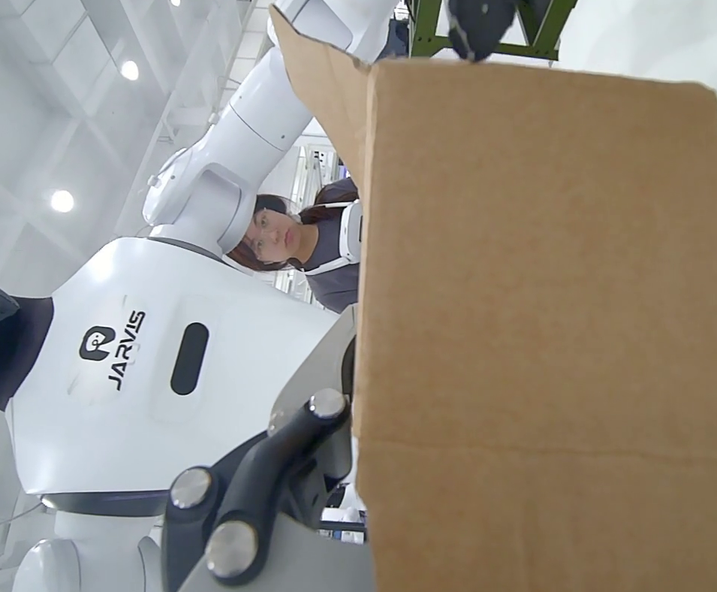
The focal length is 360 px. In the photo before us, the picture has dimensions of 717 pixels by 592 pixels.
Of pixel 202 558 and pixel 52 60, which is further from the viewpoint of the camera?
pixel 52 60

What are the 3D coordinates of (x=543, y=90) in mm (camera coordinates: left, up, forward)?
(-38, 43, 71)

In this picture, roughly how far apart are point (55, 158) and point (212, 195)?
480.9 centimetres

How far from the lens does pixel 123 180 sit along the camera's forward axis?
4662mm

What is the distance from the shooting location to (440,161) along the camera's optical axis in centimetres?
6.9

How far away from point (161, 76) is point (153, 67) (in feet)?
0.70

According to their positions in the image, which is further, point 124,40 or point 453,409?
point 124,40

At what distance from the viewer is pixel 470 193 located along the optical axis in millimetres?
66

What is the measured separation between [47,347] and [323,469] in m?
0.39

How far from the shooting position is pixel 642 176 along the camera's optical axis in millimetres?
63

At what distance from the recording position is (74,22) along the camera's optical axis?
3831mm

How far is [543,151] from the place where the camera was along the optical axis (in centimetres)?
6.7

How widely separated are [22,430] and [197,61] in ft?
22.60

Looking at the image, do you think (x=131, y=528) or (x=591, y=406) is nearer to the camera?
(x=591, y=406)

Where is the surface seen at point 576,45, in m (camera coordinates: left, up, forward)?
(-0.296, 0.344, 0.447)

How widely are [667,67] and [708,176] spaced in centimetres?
37.4

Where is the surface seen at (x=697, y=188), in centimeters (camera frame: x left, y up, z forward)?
(-6.5, 2.1, 6.1)

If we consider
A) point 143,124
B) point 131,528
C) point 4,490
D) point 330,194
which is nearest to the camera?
point 131,528

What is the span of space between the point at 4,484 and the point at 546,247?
535.4cm

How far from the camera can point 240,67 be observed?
19.990 ft

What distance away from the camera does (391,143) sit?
0.07 metres

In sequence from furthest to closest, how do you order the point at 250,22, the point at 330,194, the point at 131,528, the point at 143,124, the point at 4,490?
the point at 250,22 > the point at 143,124 > the point at 4,490 > the point at 330,194 > the point at 131,528

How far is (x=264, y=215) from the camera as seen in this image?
0.95 meters
